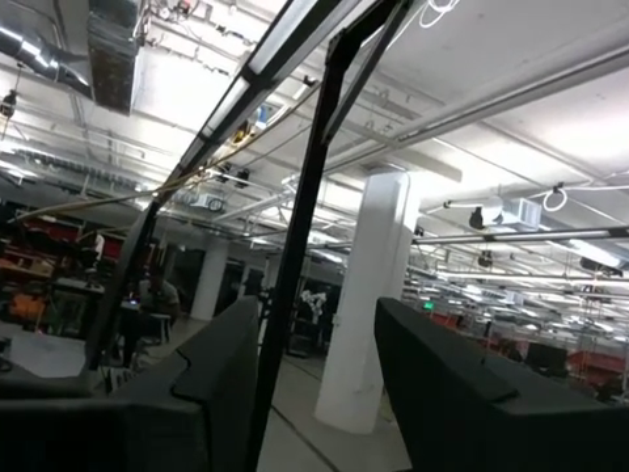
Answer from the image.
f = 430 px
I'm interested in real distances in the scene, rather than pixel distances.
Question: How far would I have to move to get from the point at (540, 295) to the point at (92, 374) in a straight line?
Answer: 5.65 metres

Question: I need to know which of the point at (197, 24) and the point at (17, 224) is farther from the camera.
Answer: the point at (197, 24)

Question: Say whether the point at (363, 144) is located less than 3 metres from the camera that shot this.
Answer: nope

